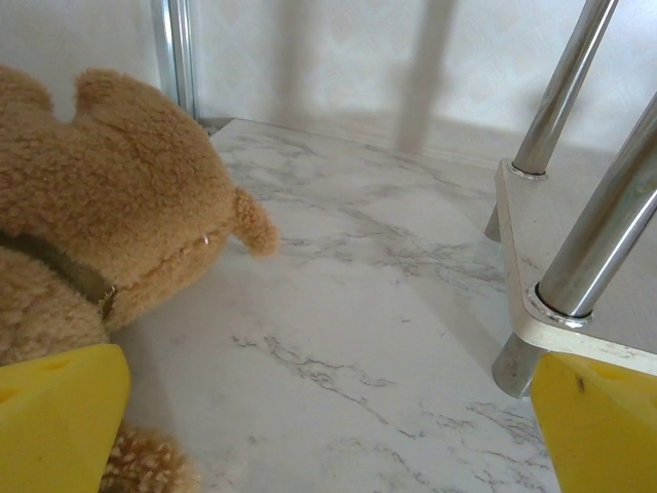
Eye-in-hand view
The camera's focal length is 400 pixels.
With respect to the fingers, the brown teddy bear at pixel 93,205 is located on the left.
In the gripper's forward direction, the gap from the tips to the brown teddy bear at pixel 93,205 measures 0.09 metres.
